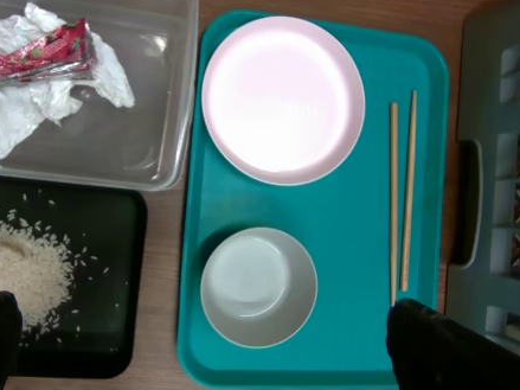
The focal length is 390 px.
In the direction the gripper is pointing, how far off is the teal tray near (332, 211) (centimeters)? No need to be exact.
32
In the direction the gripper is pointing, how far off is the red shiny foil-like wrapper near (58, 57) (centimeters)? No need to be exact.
30
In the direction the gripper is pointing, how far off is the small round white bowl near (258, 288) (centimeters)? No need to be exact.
26
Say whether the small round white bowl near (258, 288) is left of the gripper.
no
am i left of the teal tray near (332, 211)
yes
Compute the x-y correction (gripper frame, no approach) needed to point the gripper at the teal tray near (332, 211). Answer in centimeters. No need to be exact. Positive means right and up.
[15, -16]
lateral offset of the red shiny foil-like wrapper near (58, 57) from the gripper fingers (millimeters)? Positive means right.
-140
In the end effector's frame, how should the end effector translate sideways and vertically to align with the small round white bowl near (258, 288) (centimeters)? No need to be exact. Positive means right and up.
[6, -23]
